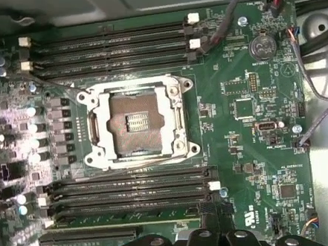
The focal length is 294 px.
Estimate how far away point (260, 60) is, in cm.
24.7
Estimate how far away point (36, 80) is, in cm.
25.3
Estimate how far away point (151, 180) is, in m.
0.256
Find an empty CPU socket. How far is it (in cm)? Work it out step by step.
Pixel: (137, 123)
Opposite edges: (88, 127), (184, 117)
Apparent size = sqrt((184 - 88)**2 + (127 - 117)**2) = 97 px
True size ~ 8.4 cm
Depth = focal length * true size / apparent size = 294 * 8.4 / 97 = 25.5 cm
